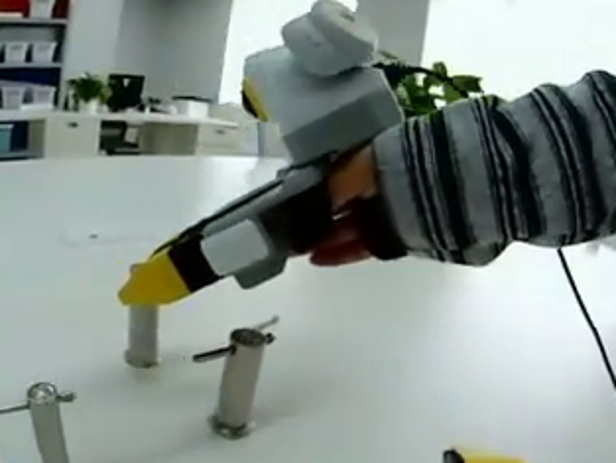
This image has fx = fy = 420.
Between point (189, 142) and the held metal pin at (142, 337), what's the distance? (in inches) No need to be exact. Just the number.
127

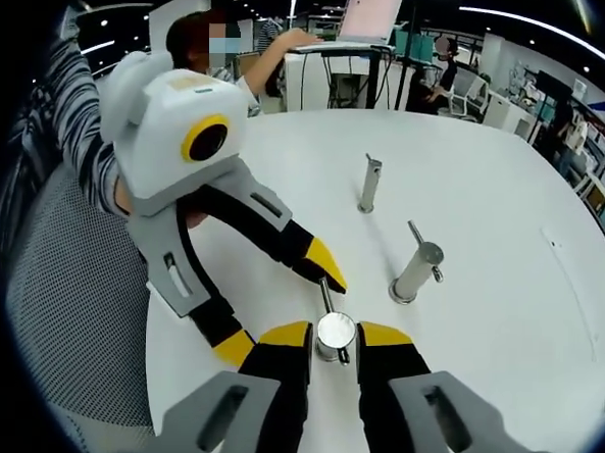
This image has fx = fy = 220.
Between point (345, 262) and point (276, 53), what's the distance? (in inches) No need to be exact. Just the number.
20

